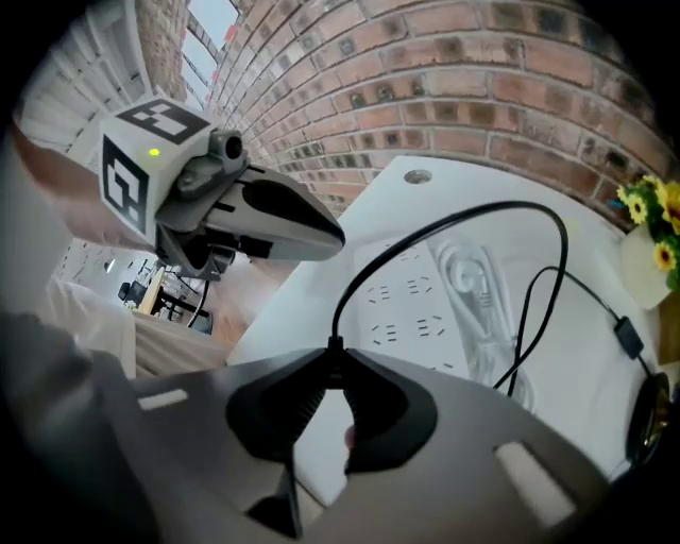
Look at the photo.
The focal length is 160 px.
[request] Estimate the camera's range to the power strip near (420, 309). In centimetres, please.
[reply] 14.1 cm
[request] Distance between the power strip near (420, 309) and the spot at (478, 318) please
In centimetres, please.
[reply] 5.8 cm
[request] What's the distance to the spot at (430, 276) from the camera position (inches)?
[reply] 6.0 in
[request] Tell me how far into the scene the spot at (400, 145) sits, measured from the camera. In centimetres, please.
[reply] 32.4 cm
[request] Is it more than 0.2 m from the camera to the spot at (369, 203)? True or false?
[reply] true
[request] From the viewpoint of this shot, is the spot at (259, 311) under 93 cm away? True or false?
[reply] false
